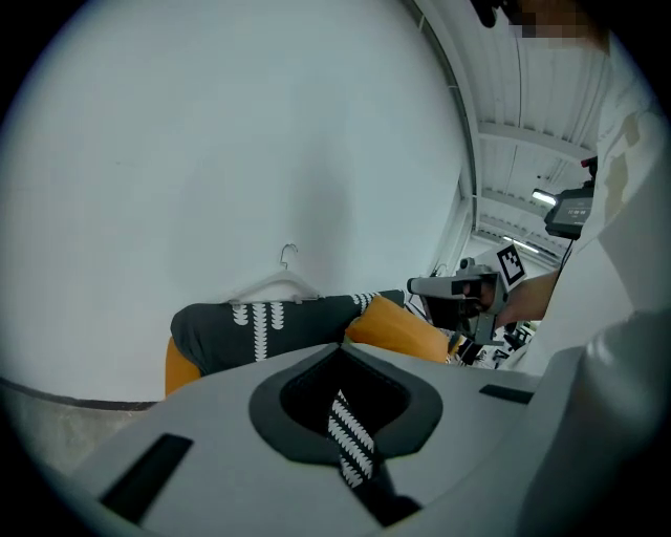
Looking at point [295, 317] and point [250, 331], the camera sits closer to point [250, 331].
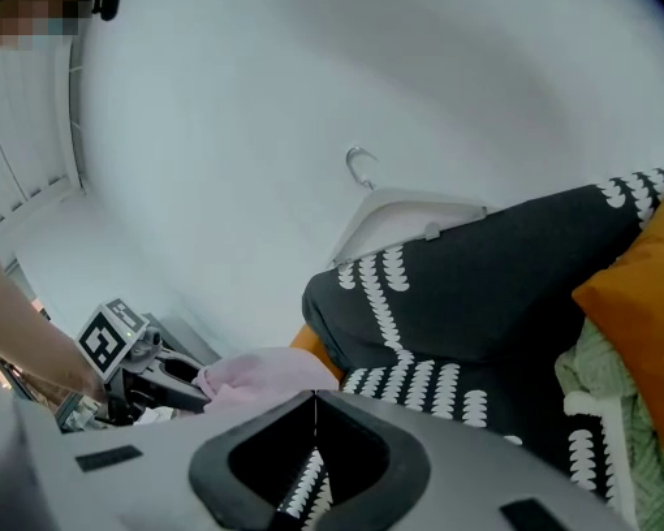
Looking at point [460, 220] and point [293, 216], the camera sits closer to point [460, 220].
